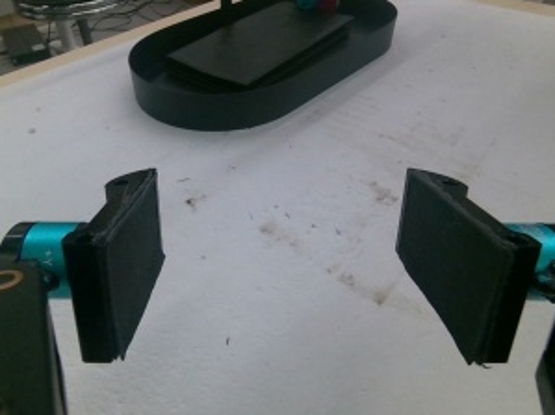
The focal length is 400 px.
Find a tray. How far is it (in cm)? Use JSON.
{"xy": [223, 117], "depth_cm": 29.2}
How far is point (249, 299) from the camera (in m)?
0.19
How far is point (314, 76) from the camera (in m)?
0.32
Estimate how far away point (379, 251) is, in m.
0.21
